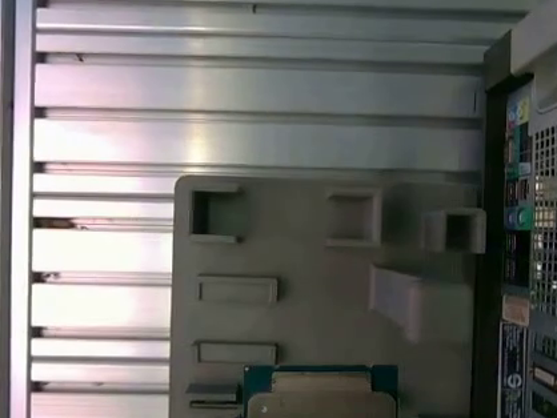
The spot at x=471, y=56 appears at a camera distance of 388 mm.
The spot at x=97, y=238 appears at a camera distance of 382 mm.
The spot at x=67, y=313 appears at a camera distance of 379 mm.
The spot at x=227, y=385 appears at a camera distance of 367 mm.
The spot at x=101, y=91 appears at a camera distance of 386 mm.
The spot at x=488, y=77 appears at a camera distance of 367 mm.
